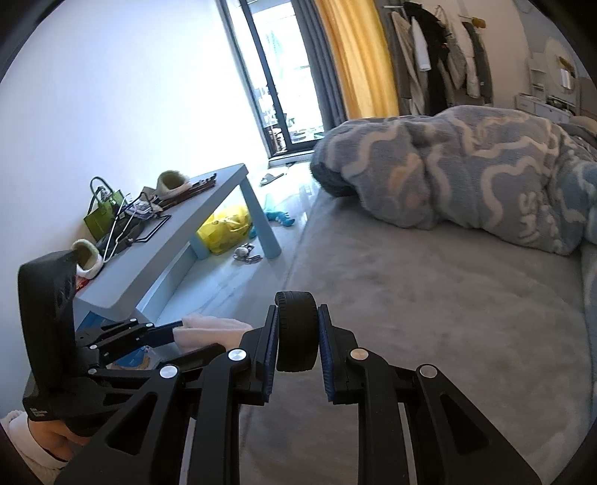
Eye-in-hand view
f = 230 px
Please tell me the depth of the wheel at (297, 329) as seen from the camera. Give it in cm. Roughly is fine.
Roughly 11 centimetres from the viewpoint.
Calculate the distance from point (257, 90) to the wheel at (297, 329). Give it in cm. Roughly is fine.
Estimated: 248 centimetres.
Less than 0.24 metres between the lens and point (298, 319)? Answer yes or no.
yes
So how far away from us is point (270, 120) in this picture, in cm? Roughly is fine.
Close to 211 centimetres.
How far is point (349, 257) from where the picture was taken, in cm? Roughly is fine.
It's about 30 centimetres away.
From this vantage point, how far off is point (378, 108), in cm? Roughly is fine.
The depth is 146 centimetres.
